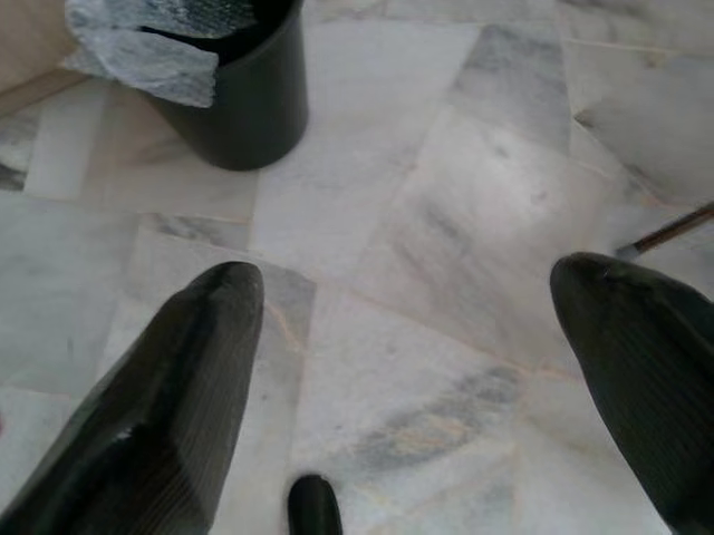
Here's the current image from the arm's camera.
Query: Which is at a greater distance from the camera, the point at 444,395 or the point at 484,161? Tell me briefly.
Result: That's the point at 484,161.
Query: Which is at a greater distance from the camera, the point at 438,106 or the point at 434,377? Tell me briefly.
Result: That's the point at 438,106.
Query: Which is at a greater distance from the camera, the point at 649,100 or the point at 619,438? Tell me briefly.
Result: That's the point at 649,100.
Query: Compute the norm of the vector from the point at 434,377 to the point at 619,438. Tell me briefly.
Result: Around 61.4cm.
